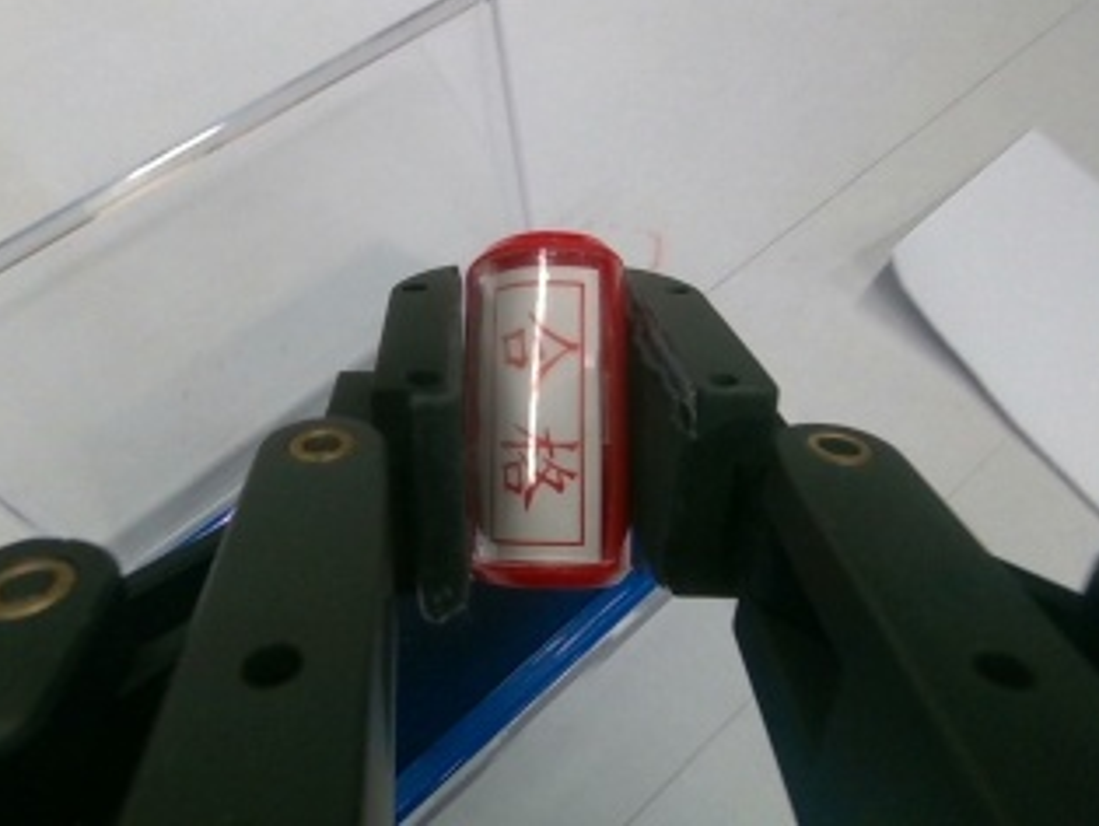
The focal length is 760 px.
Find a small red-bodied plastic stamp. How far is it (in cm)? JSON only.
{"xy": [544, 281], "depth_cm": 10.2}
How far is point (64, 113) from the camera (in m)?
0.242
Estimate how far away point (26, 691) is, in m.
0.052
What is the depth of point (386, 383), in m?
0.086
